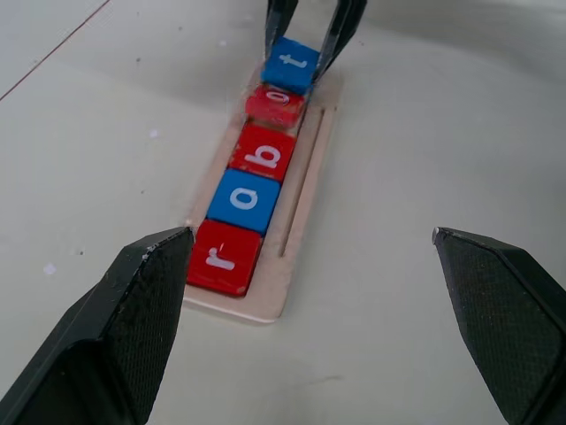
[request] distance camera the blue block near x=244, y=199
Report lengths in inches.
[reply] 7.3
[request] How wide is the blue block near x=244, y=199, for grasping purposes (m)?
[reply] 0.031
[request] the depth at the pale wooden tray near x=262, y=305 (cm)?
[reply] 16.3
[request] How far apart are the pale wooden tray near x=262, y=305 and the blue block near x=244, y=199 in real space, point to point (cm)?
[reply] 5.6
